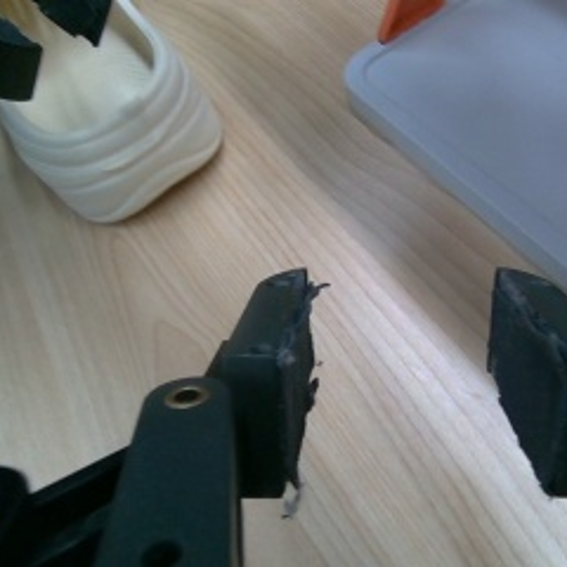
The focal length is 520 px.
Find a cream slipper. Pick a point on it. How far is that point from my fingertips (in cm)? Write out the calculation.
Where the fingertips would meet: pixel (401, 313), depth ≈ 11.2 cm
Cream slipper: pixel (116, 131), depth ≈ 21.2 cm
Ahead = object depth - fingertip depth = 21.2 - 11.2 = 10.0 cm
Right of the fingertips ≈ -11.0 cm
Down from the fingertips ≈ -6.9 cm
Total distance = √(ahead² + right² + down²) = √(10.0² + (-11.0)² + (-6.9)²) = 16.4 cm
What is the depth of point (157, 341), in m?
0.210
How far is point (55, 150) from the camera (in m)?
0.212
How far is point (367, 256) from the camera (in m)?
0.210
